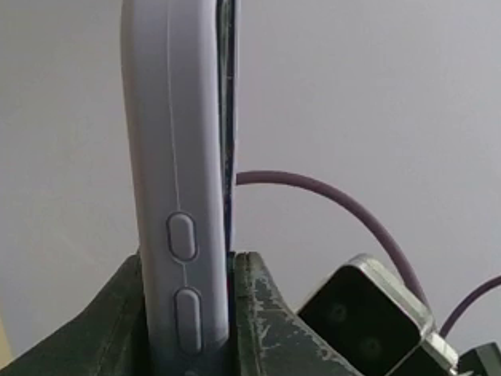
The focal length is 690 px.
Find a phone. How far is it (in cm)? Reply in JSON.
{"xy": [179, 31], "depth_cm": 8.4}
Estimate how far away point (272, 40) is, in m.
0.839
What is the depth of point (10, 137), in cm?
80.9
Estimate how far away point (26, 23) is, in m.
0.824
